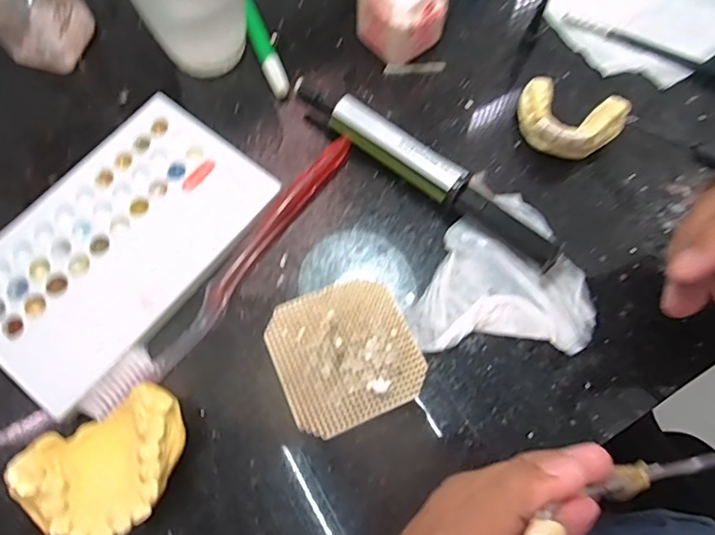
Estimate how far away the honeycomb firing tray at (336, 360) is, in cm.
25.3
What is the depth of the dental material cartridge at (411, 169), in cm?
28.0
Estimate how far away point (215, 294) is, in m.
0.259
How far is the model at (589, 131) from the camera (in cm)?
28.9
